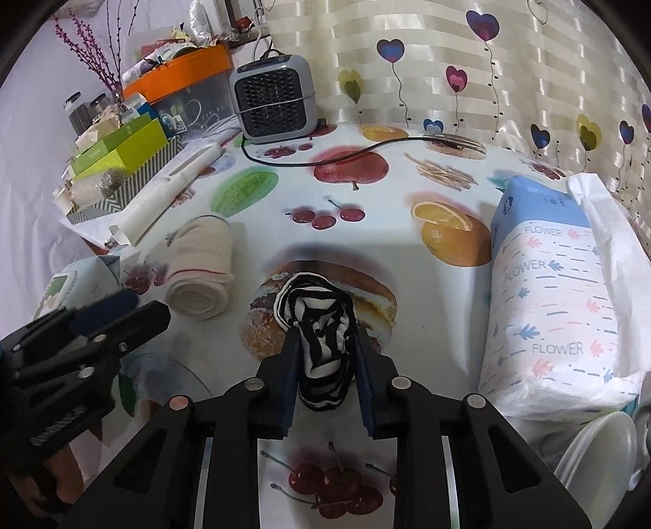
(1) does the surface at (x=248, y=361) exceed 28 centimetres in distance from the camera
(Y/N)
Solution: N
(2) Camera-wise, the surface at (x=195, y=132) or the surface at (x=180, y=180), which is closer?
Solution: the surface at (x=180, y=180)
(3) I want the depth gap: how far behind the surface at (x=407, y=477) is the surface at (x=296, y=286)? Round it. Don't use digits.
Solution: nine centimetres
(4) Estimate the camera's range to the surface at (x=465, y=87). Round it. Don't use digits.
Solution: twenty-nine centimetres
(5) Range to the surface at (x=386, y=366)? Round it. Don't use digits.
Solution: nine centimetres
(6) How far is it from the surface at (x=407, y=477) over to the surface at (x=296, y=286)? Round it. Don't use digits.
Solution: eleven centimetres
(7) What's the 3D distance the surface at (x=386, y=366) to the surface at (x=180, y=180)? Round it. Don't use digits.
Solution: thirty-three centimetres
